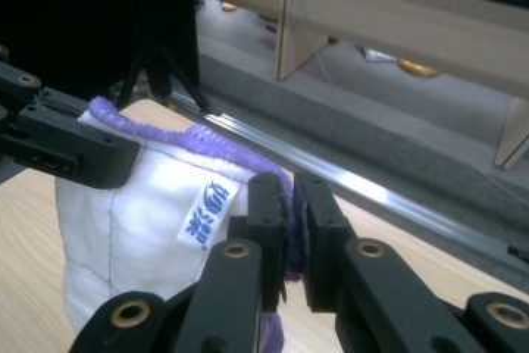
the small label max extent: 3.2 cm
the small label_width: 1.3 cm
